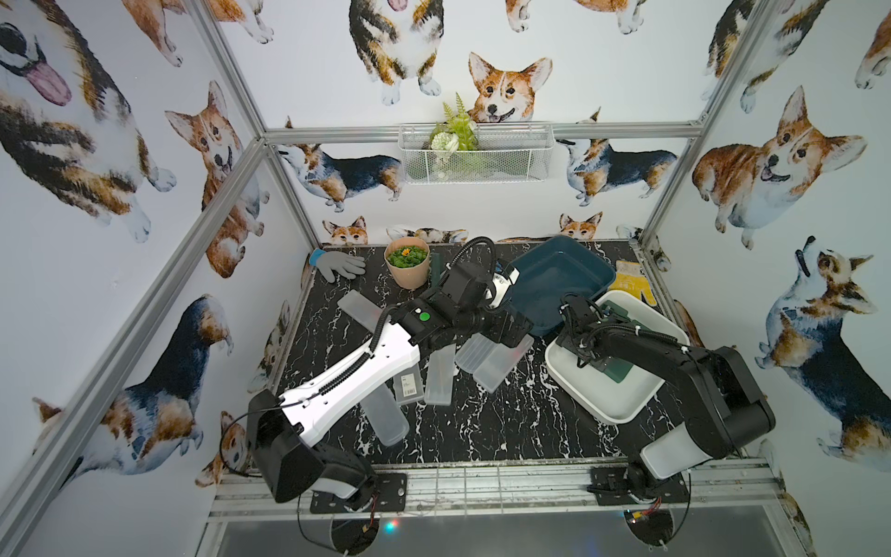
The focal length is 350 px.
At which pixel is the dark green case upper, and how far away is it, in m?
(437, 252), 1.221 m
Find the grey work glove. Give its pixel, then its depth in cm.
(331, 262), 118.6 cm
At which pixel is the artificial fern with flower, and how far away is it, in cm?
(452, 142), 83.2 cm
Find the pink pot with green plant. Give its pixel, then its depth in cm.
(408, 258), 103.3 cm
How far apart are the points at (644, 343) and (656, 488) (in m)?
0.339
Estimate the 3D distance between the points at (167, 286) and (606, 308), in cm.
89.5
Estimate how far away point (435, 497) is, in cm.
74.9
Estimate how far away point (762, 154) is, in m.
0.798
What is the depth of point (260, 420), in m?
0.413
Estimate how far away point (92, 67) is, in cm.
51.6
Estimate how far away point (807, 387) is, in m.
0.696
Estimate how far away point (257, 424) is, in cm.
41.7
